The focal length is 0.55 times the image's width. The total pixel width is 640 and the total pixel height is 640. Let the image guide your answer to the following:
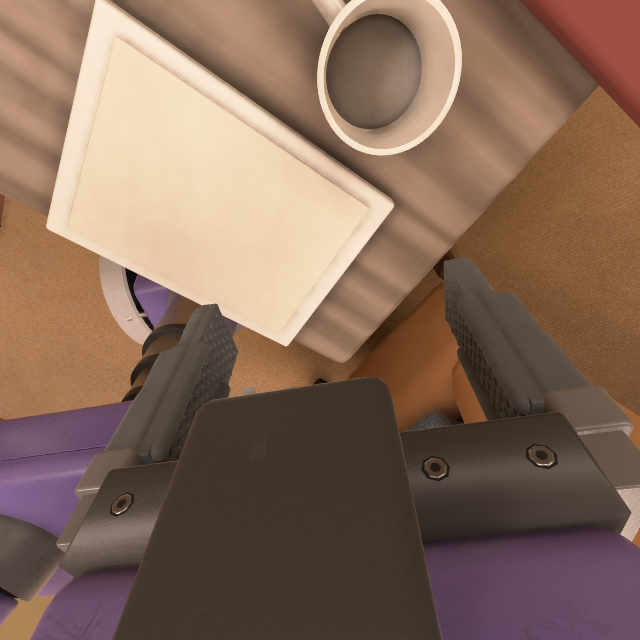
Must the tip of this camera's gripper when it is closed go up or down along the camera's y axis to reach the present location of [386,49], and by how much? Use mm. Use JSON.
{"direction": "up", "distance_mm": 210}

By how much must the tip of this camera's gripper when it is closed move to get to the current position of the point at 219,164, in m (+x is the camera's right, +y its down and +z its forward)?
(-0.095, -0.134, 0.165)

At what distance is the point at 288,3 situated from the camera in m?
0.28

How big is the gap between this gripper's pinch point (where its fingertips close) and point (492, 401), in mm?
73

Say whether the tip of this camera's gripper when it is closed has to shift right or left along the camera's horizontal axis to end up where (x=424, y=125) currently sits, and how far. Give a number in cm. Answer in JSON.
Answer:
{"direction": "right", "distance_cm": 6.8}

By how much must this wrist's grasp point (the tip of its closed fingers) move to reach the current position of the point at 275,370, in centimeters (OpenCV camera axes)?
(-19.0, 21.4, 135.0)

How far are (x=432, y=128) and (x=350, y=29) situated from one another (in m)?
0.12

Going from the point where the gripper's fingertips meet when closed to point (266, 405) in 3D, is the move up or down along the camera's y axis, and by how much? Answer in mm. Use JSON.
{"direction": "down", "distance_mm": 17}

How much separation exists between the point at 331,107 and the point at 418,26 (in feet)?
0.26

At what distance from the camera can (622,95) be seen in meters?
0.29

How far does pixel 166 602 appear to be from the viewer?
0.04 m

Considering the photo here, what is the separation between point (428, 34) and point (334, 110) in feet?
0.27

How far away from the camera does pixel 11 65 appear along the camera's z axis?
0.30m

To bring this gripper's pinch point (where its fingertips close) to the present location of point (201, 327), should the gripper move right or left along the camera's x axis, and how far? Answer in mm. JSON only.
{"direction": "left", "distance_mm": 51}

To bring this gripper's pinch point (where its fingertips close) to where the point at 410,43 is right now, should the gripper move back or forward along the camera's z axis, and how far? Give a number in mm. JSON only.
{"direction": "forward", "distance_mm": 128}

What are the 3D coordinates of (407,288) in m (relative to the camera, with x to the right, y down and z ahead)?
(0.101, -0.036, 0.420)

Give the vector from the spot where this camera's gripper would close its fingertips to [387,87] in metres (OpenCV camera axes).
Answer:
(0.051, -0.189, 0.144)

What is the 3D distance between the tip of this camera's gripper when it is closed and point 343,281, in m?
0.26

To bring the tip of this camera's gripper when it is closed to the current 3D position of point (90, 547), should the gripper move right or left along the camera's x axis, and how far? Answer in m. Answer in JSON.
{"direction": "left", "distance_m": 0.047}

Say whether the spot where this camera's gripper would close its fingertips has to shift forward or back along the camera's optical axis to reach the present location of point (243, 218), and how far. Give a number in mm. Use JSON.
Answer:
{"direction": "forward", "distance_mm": 193}
